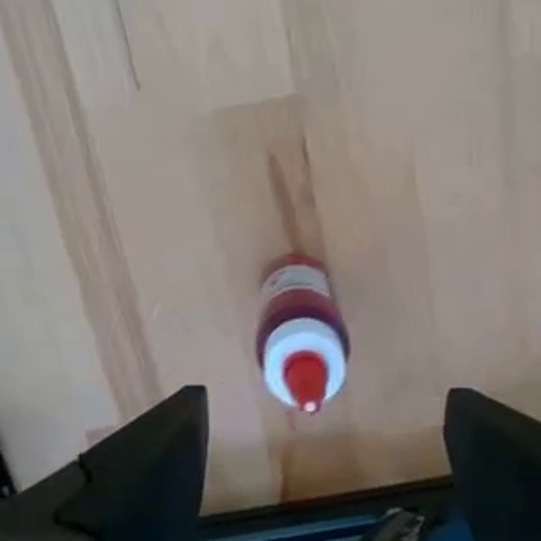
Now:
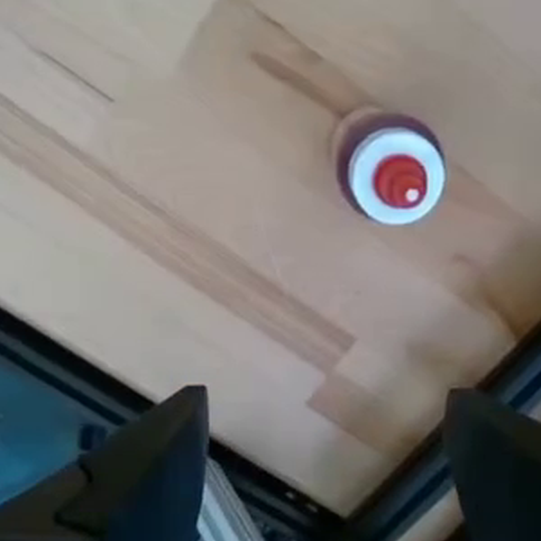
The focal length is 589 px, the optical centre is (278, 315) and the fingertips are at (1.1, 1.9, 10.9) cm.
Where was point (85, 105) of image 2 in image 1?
[114, 72]
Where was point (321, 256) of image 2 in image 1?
[195, 339]
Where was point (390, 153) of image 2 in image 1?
[315, 351]
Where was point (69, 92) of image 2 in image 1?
[110, 50]
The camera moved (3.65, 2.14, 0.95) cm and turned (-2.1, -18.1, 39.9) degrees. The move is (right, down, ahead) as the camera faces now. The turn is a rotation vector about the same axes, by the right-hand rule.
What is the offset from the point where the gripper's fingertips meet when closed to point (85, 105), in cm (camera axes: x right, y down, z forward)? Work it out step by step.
In image 1: (114, 72)
Lens distortion: small
Corrected for the turn = (114, 72) rotated by (2.1, 18.1, -39.9) degrees = (173, 160)
Disparity in x = 173 − 85 = 88 px
Pixels from centre = 173 − 278 = -105 px
Depth = (focal length × move right − pixels from centre × move ahead) ÷ disparity = (589 × 3.65 − (-105) × 0.95) ÷ 88 = (2149.85 − (-99.75)) ÷ 88 = 2249.6 ÷ 88 = 25.6 cm
Right of the camera = (x − centre x) × depth ÷ focal length = (85 − 278) × 25.6 ÷ 589 = -8.4 cm
Down from the camera = (y − centre y) × depth ÷ focal length = (105 − 315) × 25.6 ÷ 589 = -9.1 cm
From the fingertips = (right, down, depth) − fingertips = (-8.4, -9.1, 25.6) − (1.1, 1.9, 10.9) = (-9.5, -11.0, 14.7) cm
Is that point where the fingertips would close? no
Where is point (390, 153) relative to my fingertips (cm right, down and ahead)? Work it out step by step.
In image 1: (315, 351)
Lens distortion: small
Corrected for the turn = (315, 351) rotated by (2.1, 18.1, -39.9) degrees = (505, 232)
Disparity in x = 505 − 390 = 115 px
Pixels from centre = 505 − 278 = 227 px
Depth = (focal length × move right − pixels from centre × move ahead) ÷ disparity = (589 × 3.65 − 227 × 0.95) ÷ 115 = (2149.85 − 215.65) ÷ 115 = 1934.2 ÷ 115 = 16.8 cm
Right of the camera = (x − centre x) × depth ÷ focal length = (390 − 278) × 16.8 ÷ 589 = 3.2 cm
Down from the camera = (y − centre y) × depth ÷ focal length = (153 − 315) × 16.8 ÷ 589 = -4.6 cm
From the fingertips = (right, down, depth) − fingertips = (3.2, -4.6, 16.8) − (1.1, 1.9, 10.9) = (2.1, -6.5, 5.9) cm
Is that point where the fingertips would close? no
